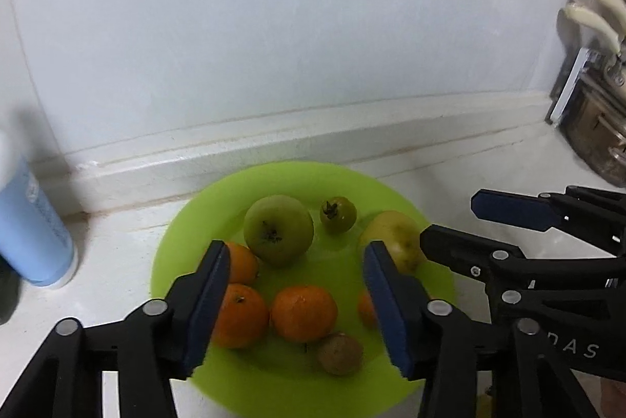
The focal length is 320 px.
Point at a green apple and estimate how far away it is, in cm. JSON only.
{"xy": [279, 230], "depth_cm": 20.6}
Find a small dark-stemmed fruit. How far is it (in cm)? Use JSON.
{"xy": [338, 214], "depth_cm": 24.0}
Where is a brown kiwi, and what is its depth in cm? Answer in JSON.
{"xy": [339, 354], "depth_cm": 15.9}
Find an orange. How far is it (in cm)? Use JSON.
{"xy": [303, 313], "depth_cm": 16.7}
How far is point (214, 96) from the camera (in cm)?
24.2
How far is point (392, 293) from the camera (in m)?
0.09
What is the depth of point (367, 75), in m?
0.28
